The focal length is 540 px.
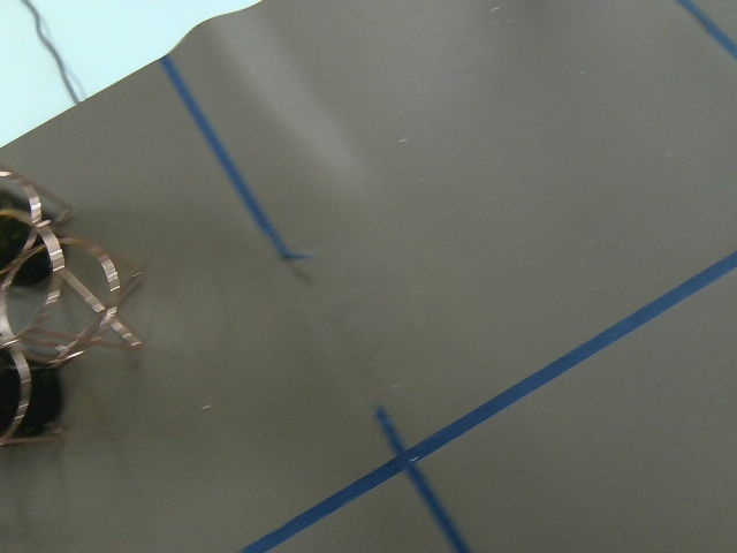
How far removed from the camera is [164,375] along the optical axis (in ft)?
1.264

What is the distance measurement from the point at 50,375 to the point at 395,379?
25.3cm

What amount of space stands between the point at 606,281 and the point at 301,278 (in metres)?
0.217

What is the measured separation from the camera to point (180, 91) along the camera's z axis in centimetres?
45.6

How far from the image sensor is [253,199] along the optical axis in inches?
16.47

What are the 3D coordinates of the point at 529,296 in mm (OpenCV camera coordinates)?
(113, 12, 377)

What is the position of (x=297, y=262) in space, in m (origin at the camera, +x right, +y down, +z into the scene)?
(-0.053, -0.013, 0.401)

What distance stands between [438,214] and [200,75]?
0.785 feet

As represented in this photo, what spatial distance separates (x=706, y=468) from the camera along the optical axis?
337mm

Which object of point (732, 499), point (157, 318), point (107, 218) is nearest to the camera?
point (732, 499)

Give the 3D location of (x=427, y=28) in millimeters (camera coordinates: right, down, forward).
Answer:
(49, -211, 449)

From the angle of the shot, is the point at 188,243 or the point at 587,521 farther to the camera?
the point at 188,243

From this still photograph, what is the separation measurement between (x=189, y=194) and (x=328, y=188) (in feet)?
0.366

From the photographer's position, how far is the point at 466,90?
427mm

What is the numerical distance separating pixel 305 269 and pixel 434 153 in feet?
0.439

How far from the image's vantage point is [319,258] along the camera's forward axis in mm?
400

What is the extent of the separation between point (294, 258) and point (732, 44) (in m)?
0.382

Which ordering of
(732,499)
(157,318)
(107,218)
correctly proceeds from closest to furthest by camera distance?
(732,499) < (157,318) < (107,218)

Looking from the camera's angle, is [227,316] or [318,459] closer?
[318,459]

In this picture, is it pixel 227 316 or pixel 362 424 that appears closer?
pixel 362 424

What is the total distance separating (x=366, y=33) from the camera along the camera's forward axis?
0.454 metres

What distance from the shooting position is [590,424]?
350 millimetres

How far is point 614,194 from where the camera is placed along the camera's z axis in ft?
1.286
